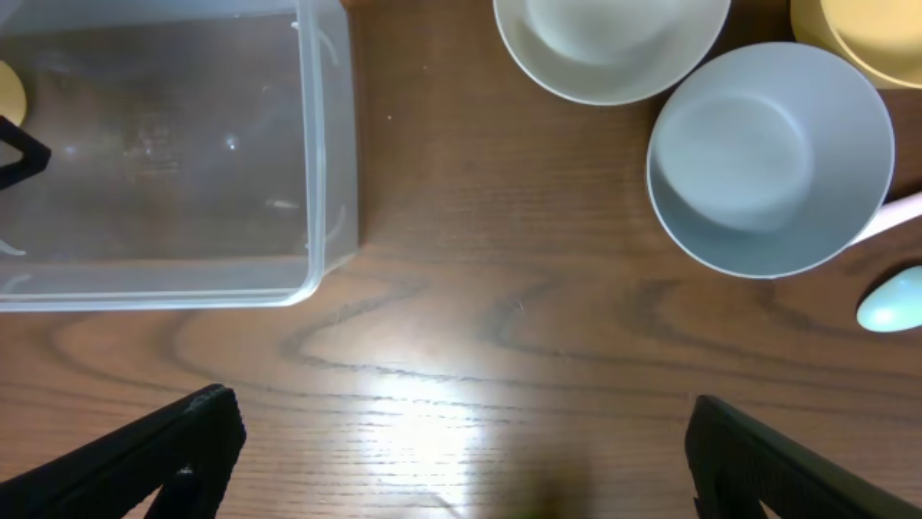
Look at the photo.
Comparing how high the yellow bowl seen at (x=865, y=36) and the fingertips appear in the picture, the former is higher.
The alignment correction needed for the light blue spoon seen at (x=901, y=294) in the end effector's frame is 260 millimeters to the right and 62 millimeters down.
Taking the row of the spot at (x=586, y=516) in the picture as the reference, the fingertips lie above it.
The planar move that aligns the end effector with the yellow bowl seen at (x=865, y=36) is 233 millimeters to the right and 76 millimeters up.
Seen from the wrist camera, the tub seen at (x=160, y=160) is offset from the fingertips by 204 millimeters to the left.
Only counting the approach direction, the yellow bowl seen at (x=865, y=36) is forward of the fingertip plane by 225 millimeters.
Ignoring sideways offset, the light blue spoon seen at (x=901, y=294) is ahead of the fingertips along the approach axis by 169 millimeters.
